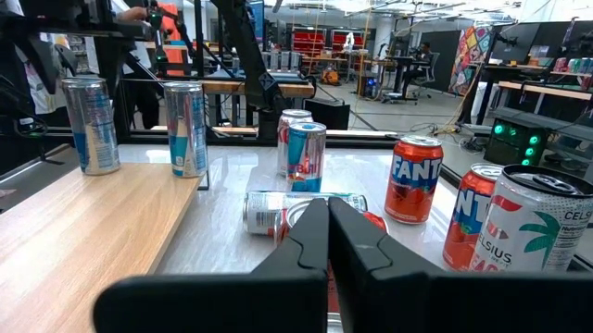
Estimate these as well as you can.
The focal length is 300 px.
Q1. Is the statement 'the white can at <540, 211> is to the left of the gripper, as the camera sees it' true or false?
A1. false

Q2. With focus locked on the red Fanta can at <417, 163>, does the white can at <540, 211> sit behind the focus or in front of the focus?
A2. in front of the focus

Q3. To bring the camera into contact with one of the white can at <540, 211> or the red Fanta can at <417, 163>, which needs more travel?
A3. the red Fanta can

